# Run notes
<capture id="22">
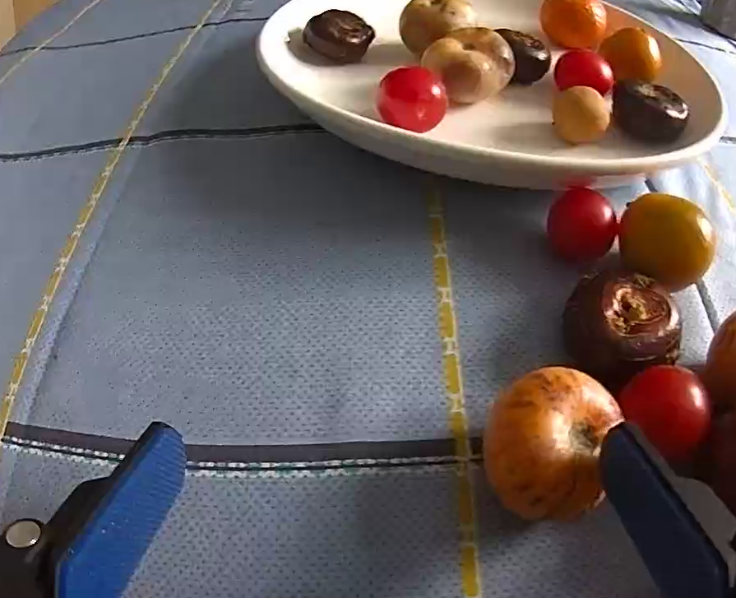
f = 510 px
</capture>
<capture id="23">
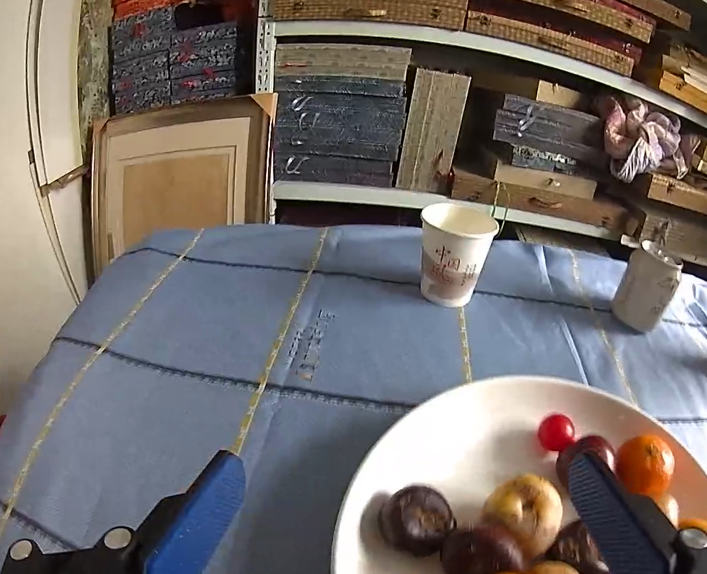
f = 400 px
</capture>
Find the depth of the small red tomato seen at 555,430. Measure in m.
Close to 0.220 meters.
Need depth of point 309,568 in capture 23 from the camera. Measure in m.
Roughly 0.175 meters.
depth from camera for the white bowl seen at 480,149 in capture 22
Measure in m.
Depth: 0.163 meters.
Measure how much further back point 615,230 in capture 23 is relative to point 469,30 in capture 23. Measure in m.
My estimate is 0.233 meters.
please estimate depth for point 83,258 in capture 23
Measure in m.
Roughly 1.209 meters.
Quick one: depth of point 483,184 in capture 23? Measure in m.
That's 1.158 meters.
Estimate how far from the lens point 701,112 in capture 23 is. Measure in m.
It's roughly 0.847 meters from the lens.
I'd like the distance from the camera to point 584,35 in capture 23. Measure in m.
It's about 0.891 meters away.
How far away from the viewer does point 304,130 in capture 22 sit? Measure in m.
That's 0.240 meters.
